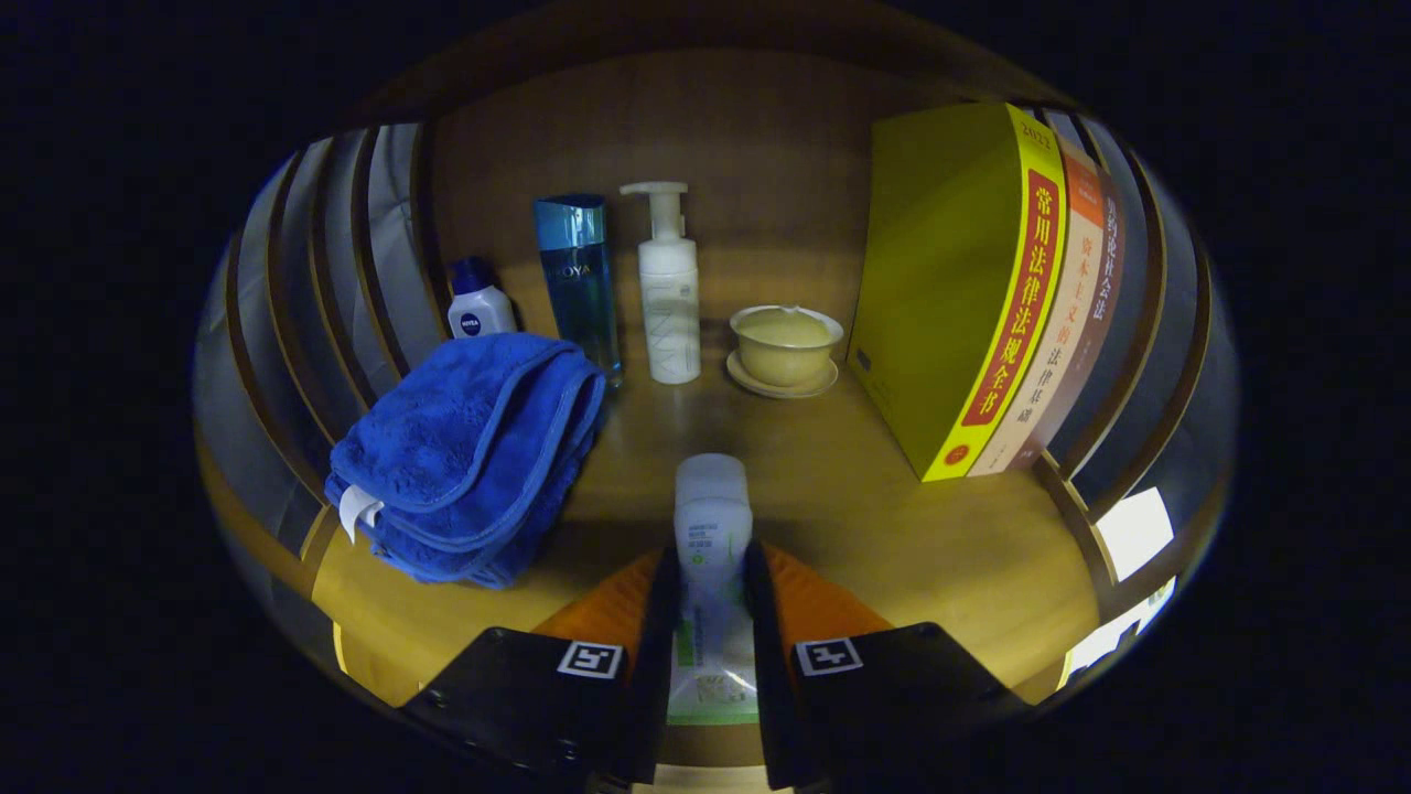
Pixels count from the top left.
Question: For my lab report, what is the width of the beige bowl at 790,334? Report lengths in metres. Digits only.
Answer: 0.07

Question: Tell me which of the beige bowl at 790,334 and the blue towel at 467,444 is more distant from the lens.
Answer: beige bowl

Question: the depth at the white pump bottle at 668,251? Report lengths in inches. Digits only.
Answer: 9

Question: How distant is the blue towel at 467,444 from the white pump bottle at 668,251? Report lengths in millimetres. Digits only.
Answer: 192

